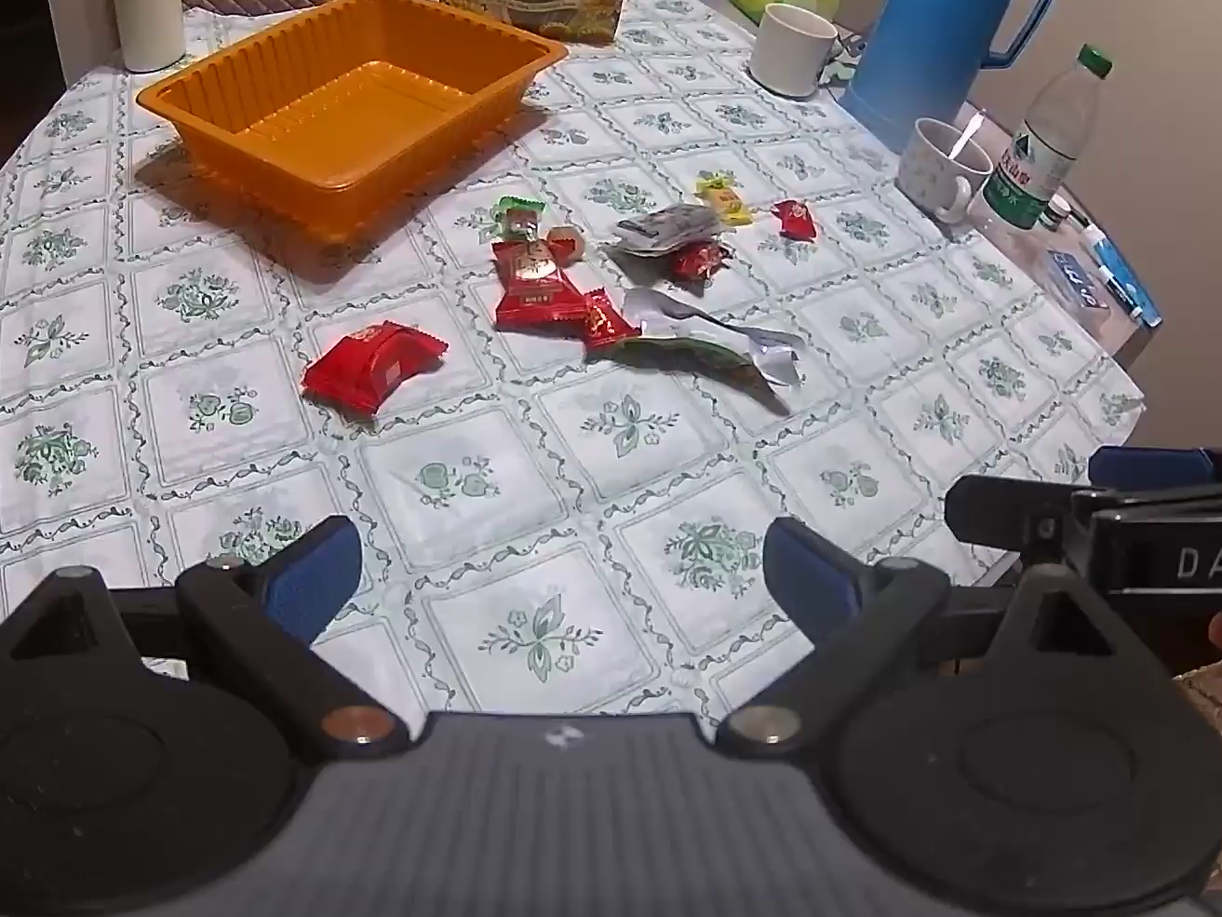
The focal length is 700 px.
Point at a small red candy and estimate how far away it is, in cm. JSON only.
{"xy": [795, 219], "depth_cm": 51.2}
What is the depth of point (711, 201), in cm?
52.1
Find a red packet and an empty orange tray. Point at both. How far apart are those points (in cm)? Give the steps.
Red packet: at (375, 370), depth ≈ 34.3 cm
Empty orange tray: at (209, 97), depth ≈ 45.3 cm
Difference across the image ≈ 26.8 cm
Depth difference = 45.3 - 34.3 = 11.0 cm
Straight-line distance = √(difference across the image² + depth difference²) = √(26.8² + 11.0²) = 29.0 cm
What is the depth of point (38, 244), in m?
0.384
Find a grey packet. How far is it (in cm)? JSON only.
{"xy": [664, 233], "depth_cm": 43.9}
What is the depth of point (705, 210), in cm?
46.6
